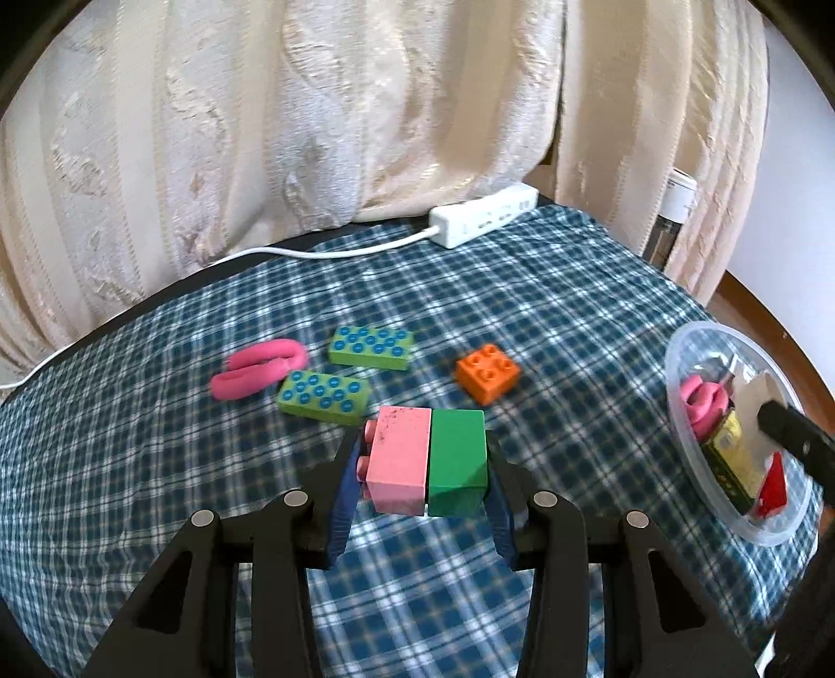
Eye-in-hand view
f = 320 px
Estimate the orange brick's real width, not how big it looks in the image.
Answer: 3.8cm
